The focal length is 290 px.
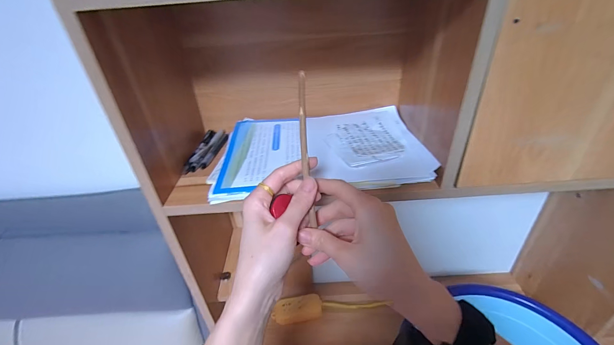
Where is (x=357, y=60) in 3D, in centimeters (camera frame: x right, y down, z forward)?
(9.3, -20.5, 53.1)

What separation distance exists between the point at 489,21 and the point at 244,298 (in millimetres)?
332

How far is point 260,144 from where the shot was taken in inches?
19.02

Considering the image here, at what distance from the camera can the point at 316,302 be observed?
2.611 ft

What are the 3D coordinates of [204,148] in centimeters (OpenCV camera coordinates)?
(-17.5, -4.1, 49.9)

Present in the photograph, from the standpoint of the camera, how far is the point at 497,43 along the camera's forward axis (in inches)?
11.16

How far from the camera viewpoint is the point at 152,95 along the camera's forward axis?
38.5 cm

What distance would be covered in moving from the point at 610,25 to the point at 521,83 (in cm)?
8.3

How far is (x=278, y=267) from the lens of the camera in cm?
24.8

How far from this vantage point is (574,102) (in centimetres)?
31.5

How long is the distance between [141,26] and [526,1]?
41.9 centimetres

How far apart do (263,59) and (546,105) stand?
411mm

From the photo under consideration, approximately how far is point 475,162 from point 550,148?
0.284ft

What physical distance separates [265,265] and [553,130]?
0.35m

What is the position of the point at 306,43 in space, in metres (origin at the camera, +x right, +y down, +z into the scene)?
(0.000, -0.227, 0.513)

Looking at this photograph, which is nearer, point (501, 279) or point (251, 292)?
point (251, 292)

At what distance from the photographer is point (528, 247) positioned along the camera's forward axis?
0.78m

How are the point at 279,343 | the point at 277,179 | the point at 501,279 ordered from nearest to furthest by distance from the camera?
the point at 277,179
the point at 279,343
the point at 501,279

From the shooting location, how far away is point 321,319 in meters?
0.78

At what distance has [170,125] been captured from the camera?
1.430 ft

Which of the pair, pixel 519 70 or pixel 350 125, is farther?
pixel 350 125

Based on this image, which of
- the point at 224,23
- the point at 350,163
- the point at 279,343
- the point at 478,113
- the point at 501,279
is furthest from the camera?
the point at 501,279

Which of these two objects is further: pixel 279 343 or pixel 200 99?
pixel 279 343
